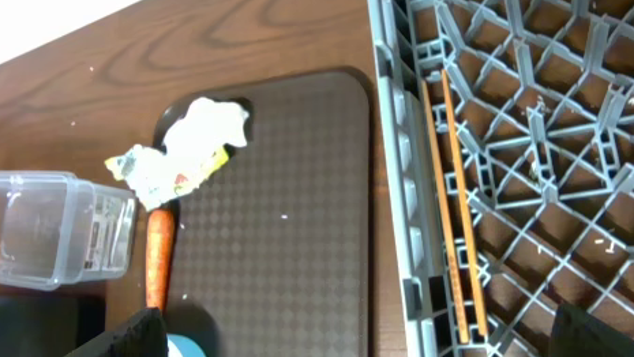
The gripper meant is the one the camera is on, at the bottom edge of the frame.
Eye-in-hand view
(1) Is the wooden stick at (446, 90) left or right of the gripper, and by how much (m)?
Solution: 0.08 m to the right
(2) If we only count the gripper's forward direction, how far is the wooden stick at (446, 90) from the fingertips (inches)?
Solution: around 13 in
